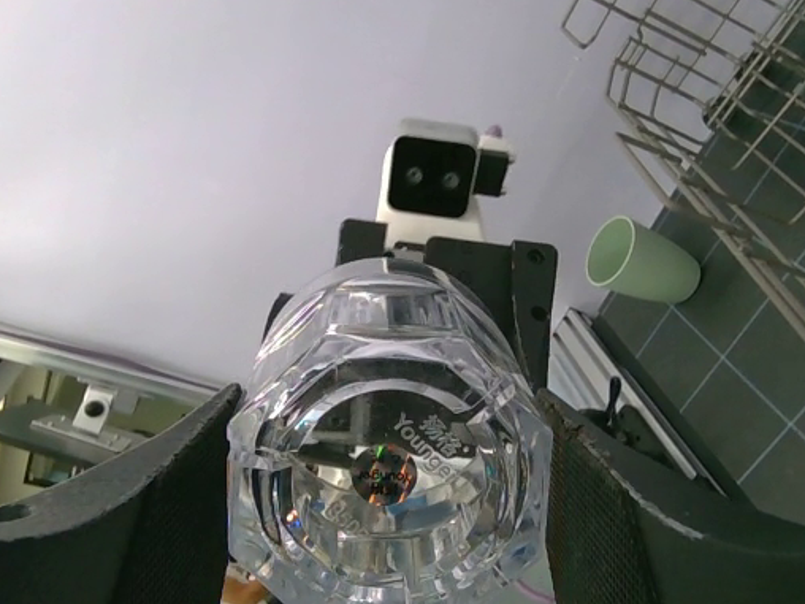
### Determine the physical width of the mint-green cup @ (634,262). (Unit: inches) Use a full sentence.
To grasp the mint-green cup @ (634,262), the gripper must open about 2.7 inches.

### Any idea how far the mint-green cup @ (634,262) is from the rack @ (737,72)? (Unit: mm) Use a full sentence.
Between the mint-green cup @ (634,262) and the rack @ (737,72), the distance is 262 millimetres.

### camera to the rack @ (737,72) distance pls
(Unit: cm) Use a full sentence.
Along the camera's viewing axis, the rack @ (737,72) is 68.4 centimetres out.

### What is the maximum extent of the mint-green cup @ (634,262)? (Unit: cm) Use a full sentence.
The length of the mint-green cup @ (634,262) is about 12.1 centimetres.

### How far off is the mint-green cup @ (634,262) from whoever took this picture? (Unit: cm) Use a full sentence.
Along the camera's viewing axis, the mint-green cup @ (634,262) is 63.2 centimetres out.

